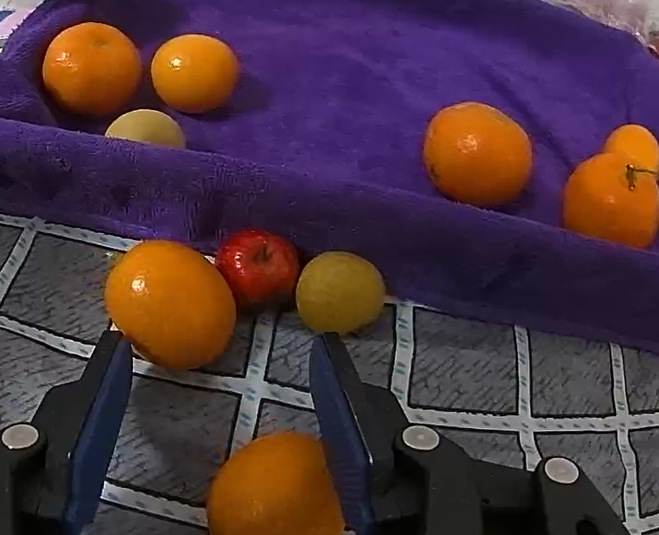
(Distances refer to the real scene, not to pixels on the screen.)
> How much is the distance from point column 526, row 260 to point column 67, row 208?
146mm
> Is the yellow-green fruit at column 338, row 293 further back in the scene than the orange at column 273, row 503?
yes
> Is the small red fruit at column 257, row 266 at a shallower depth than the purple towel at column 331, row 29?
yes
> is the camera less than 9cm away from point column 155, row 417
no
